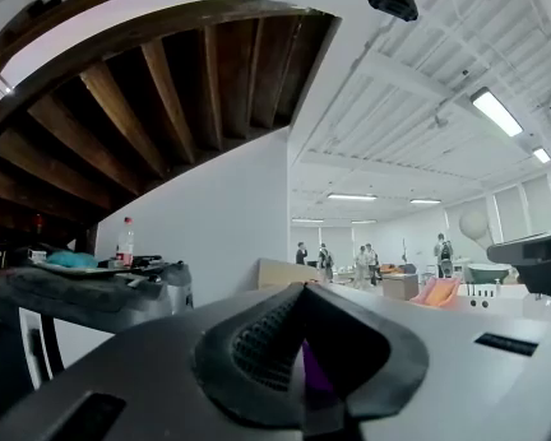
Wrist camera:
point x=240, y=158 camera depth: 178.5 centimetres.
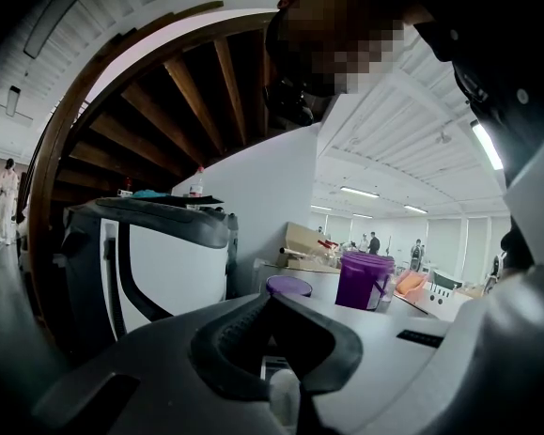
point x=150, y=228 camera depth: 29.9 centimetres.
